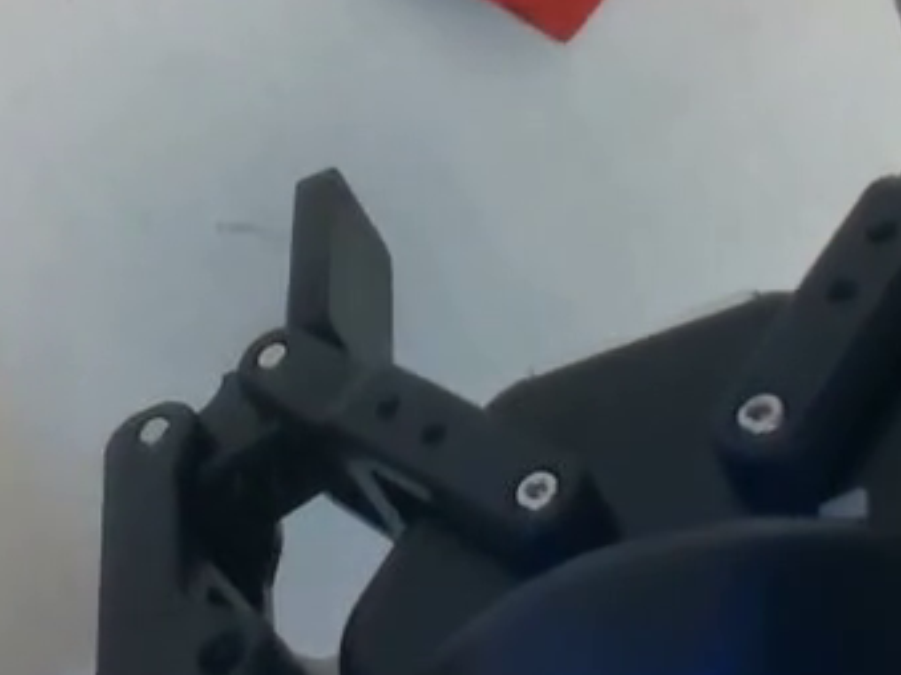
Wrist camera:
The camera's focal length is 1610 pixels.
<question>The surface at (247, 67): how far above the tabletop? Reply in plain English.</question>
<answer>Relative to the tabletop, the height of the surface at (247, 67) is 0.000 meters.</answer>
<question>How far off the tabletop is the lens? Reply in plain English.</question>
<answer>The lens's height over the tabletop is 0.337 meters.</answer>
